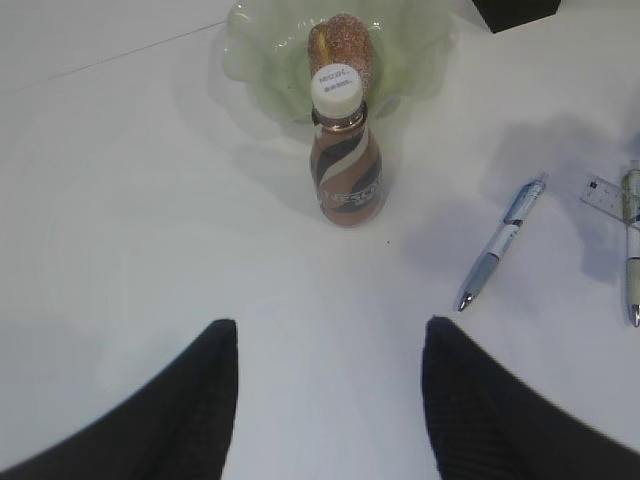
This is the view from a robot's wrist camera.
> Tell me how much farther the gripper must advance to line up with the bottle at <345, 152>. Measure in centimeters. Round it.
24
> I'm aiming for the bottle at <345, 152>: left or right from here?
right
